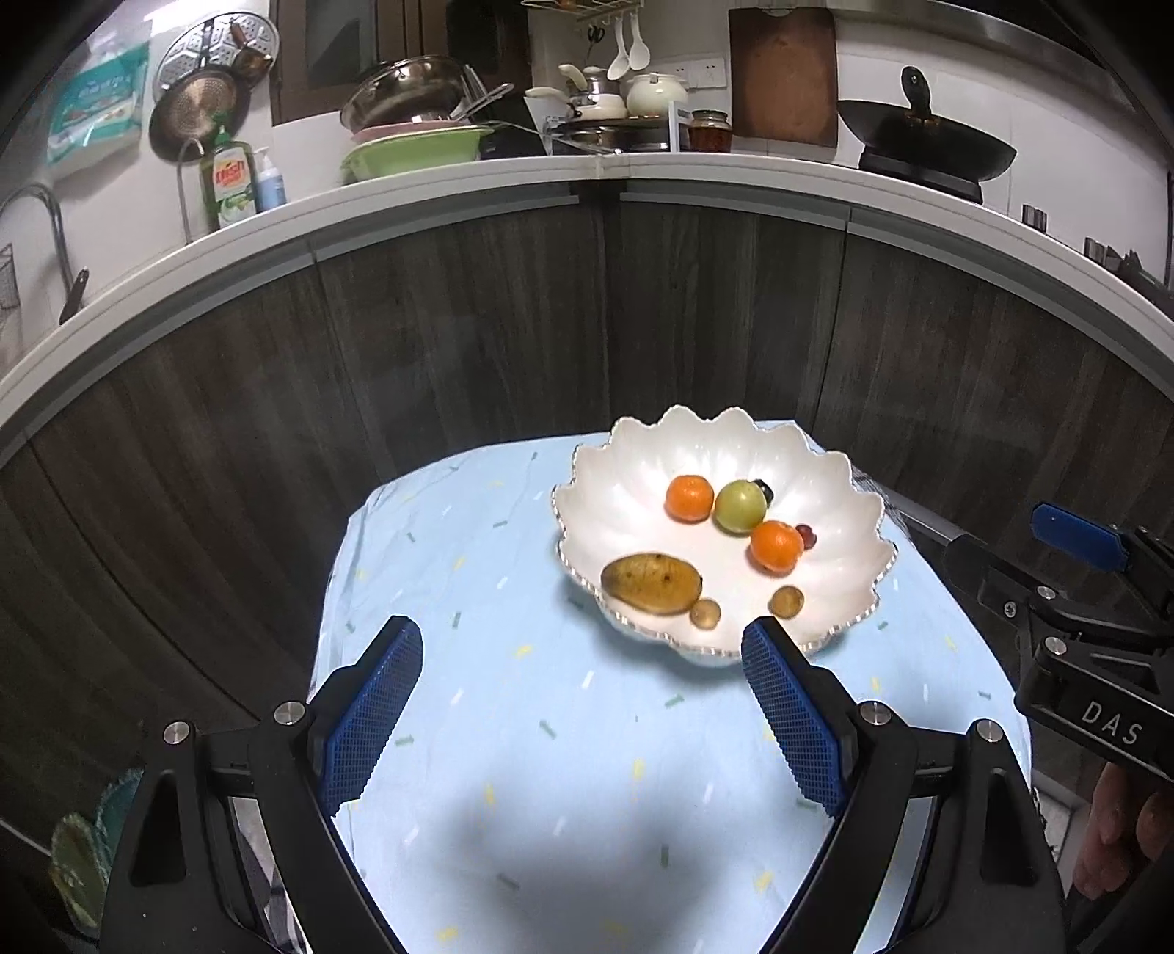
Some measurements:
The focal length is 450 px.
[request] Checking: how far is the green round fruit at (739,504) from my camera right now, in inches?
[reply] Looks like 14.9 inches.
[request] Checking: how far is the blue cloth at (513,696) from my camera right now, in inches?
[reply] Looks like 11.8 inches.
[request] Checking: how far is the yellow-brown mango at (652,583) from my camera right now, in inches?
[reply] Looks like 12.2 inches.
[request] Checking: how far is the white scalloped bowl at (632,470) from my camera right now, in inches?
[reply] Looks like 17.2 inches.
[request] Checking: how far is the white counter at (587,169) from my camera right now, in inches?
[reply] Looks like 20.9 inches.
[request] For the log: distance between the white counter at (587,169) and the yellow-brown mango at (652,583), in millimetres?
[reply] They're about 584 millimetres apart.
